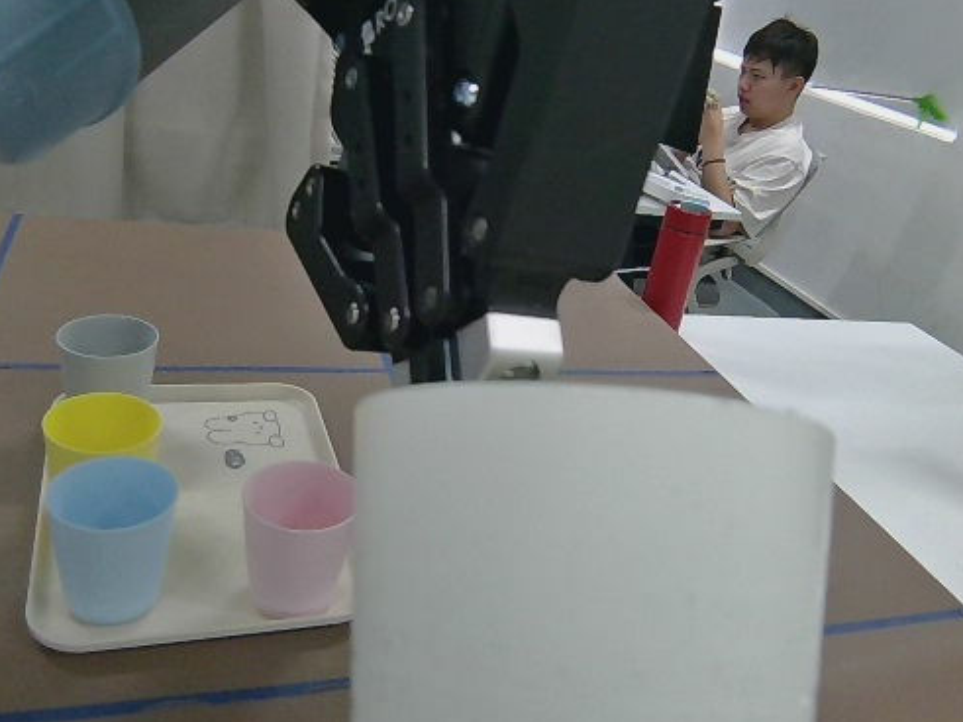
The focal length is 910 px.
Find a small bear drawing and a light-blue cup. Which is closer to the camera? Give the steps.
Small bear drawing: at (250, 428), depth ≈ 79.5 cm
Light-blue cup: at (110, 503), depth ≈ 58.3 cm
Compare the depths: 58.3 < 79.5
Answer: light-blue cup
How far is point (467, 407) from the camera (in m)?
0.124
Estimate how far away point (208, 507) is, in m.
0.692
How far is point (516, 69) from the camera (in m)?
0.170
